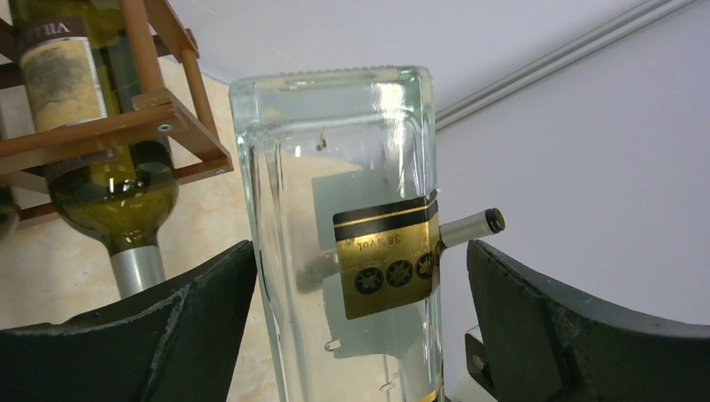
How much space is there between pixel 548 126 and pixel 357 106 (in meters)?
0.634

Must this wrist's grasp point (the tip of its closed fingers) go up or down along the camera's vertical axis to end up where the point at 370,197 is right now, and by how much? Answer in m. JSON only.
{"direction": "up", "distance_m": 0.020}

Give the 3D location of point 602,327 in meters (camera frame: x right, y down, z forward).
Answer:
(0.044, 0.023, 0.066)

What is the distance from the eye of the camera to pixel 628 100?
0.571 m

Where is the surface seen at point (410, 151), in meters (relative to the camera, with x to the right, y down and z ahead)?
(0.016, -0.016, 0.117)

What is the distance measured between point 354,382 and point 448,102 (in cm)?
68.8

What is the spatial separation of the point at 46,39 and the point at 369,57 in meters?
0.433

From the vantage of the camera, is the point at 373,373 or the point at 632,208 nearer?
the point at 373,373

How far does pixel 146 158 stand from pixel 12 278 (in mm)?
188

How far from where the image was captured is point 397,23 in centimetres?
52.6

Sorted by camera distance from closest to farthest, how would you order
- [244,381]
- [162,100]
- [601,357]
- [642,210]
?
[601,357], [162,100], [244,381], [642,210]

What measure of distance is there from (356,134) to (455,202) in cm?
64.8

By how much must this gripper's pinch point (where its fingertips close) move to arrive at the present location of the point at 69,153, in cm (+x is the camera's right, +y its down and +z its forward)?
(-16.3, -4.6, 5.0)

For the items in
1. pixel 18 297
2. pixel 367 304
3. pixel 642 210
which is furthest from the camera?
pixel 642 210

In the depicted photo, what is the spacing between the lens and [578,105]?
0.615m

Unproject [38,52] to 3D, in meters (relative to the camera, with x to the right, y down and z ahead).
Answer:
(-0.203, -0.093, 0.225)

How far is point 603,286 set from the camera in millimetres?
548

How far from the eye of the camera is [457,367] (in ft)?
2.184

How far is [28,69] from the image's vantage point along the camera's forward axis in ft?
0.746

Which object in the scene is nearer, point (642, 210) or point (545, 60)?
point (642, 210)

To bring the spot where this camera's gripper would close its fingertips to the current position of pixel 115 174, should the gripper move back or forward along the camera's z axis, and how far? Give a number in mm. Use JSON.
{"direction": "forward", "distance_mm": 78}

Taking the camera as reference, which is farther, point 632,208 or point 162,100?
point 632,208

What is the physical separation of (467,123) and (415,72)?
26.33 inches

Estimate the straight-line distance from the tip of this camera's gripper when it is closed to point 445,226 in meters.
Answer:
0.299

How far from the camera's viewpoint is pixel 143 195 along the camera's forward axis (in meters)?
0.238

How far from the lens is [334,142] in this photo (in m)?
0.112

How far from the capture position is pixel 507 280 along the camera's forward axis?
10.6 cm
